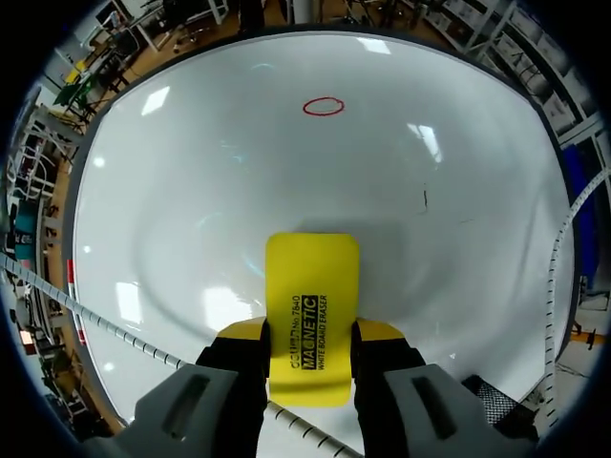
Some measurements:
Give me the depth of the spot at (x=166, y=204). 13.6cm.
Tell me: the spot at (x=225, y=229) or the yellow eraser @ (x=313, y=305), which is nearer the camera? The yellow eraser @ (x=313, y=305).
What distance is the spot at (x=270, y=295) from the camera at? 9.2cm.
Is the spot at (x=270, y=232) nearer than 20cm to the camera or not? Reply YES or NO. YES.
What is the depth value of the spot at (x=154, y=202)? 13.6cm.
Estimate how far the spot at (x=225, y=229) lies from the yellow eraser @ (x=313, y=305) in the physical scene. 8.1cm.
